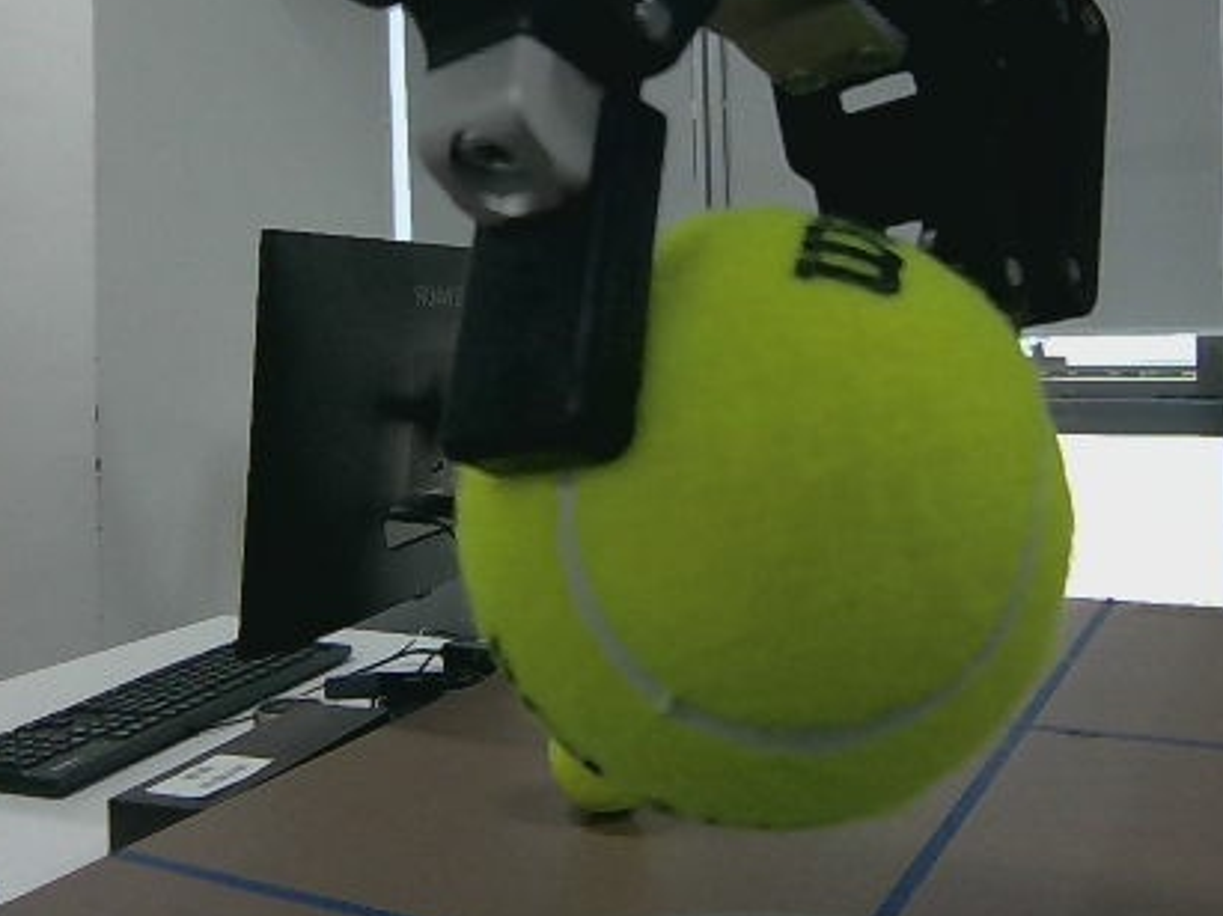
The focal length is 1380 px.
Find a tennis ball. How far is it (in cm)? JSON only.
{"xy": [784, 611], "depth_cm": 13.1}
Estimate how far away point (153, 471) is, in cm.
237.9
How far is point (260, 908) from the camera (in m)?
0.66
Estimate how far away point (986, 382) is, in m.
0.14
